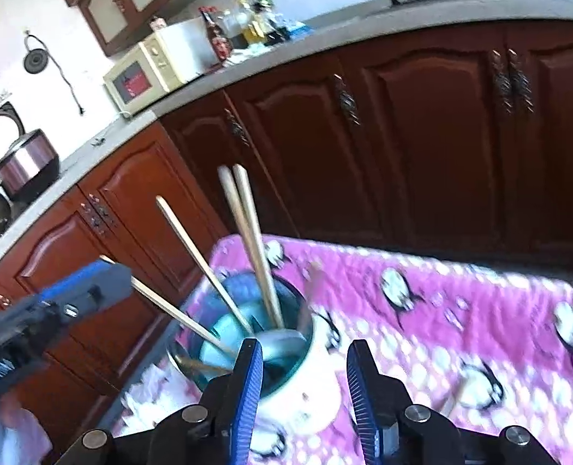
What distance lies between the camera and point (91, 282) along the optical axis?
146mm

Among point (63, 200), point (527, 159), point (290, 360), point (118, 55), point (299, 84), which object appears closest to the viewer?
point (290, 360)

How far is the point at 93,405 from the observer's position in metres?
1.005

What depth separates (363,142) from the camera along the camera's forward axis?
0.895 m

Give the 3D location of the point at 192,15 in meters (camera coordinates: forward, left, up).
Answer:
(1.419, 0.485, 1.122)

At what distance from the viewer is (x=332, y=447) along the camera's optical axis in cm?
27.4

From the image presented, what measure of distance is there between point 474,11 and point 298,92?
51.9cm

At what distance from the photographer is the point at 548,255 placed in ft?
2.560

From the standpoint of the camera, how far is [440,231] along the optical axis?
96.3 cm

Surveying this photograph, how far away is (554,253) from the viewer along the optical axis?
765mm

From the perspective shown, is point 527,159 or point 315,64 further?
point 315,64

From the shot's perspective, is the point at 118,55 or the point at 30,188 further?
the point at 118,55

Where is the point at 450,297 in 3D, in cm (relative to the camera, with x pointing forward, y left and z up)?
(30.3, -16.4, -6.2)

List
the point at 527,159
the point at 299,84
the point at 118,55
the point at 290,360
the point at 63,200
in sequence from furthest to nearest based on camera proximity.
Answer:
1. the point at 118,55
2. the point at 63,200
3. the point at 299,84
4. the point at 527,159
5. the point at 290,360

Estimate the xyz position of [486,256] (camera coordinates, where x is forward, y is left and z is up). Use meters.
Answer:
(0.925, -0.627, -0.063)

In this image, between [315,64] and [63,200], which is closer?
[315,64]

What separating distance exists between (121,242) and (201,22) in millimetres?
1069

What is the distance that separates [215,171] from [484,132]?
3.135 feet

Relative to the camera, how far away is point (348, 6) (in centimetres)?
109.5

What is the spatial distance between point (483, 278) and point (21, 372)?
14.18 inches

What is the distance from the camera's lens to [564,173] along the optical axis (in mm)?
614

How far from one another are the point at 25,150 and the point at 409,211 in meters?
1.290

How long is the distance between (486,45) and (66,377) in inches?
61.54
